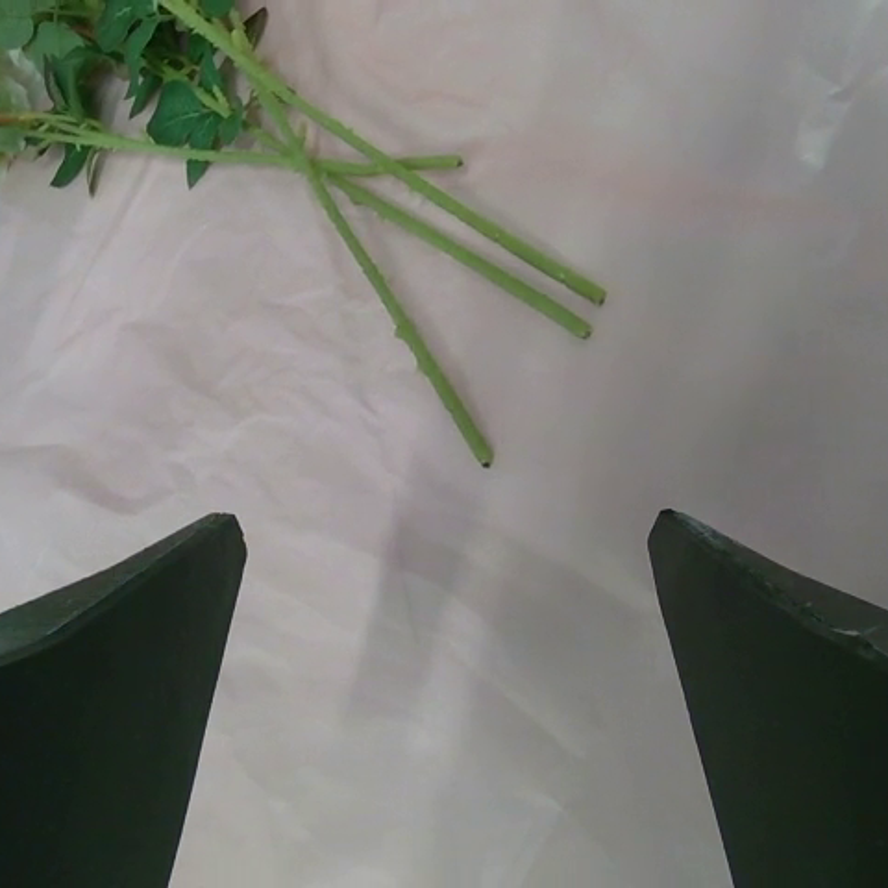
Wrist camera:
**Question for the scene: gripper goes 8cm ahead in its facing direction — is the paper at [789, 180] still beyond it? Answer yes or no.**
yes

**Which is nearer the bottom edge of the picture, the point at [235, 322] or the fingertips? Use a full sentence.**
The fingertips are nearer the bottom of the picture than the point at [235, 322].

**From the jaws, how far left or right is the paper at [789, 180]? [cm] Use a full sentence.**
The side offset from the fingertips to the paper at [789, 180] works out to 9.7cm to the right.

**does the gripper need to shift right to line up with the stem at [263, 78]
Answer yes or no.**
no

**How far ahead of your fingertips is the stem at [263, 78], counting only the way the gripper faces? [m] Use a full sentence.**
Moving straight along its axis, the tool tip reaches the level of the stem at [263, 78] after 0.262m.

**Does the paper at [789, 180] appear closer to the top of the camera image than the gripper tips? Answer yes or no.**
Yes.

